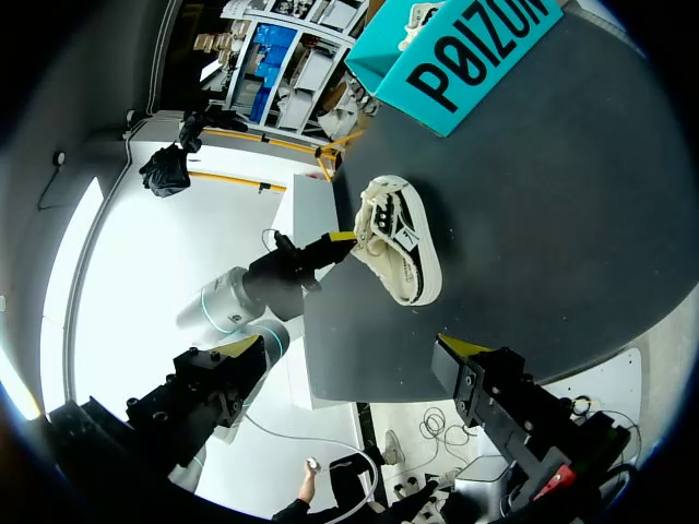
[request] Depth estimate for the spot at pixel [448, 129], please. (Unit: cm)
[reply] 32.3 cm
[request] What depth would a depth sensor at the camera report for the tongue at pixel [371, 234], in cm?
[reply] 36.7 cm
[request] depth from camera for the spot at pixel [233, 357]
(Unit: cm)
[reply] 7.9 cm
